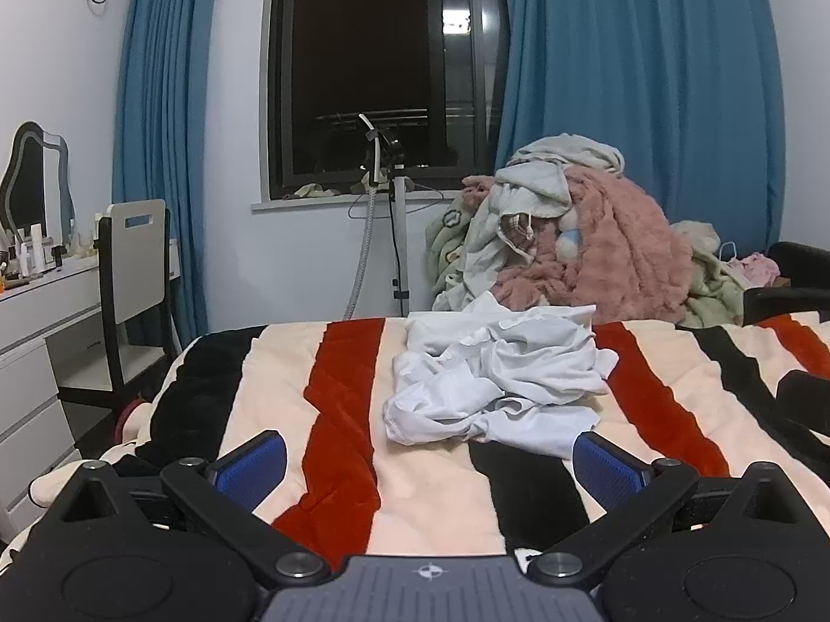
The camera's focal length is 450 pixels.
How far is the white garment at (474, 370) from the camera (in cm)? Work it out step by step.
True span ≈ 25.6 cm
Opposite edges: (393, 364), (604, 382)
Apparent span = √((604 − 393)² + (382 − 364)²) = 212 px
Depth = focal length × true span / apparent span = 450 × 25.6 / 212 = 54.3 cm
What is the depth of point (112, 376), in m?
1.053
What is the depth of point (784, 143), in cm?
152.2
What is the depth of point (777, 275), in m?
1.408
